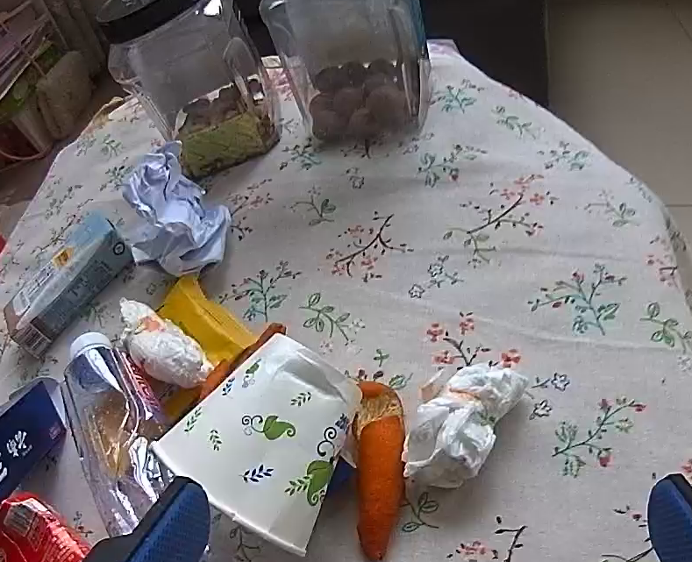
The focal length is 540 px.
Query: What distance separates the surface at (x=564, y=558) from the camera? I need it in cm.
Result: 20.8 centimeters
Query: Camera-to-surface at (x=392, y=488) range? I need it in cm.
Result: 23.5 centimeters
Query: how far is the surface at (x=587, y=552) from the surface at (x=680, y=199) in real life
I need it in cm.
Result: 56.8 centimeters
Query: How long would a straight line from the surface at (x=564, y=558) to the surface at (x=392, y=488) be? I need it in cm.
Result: 8.7 centimeters
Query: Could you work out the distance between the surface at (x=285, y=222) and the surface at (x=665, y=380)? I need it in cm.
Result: 26.5 centimeters
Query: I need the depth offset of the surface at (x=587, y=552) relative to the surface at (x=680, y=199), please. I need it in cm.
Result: -40.1 centimeters
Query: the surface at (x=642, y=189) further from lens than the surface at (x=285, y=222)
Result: No
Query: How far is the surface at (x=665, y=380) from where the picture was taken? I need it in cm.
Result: 23.9 centimeters
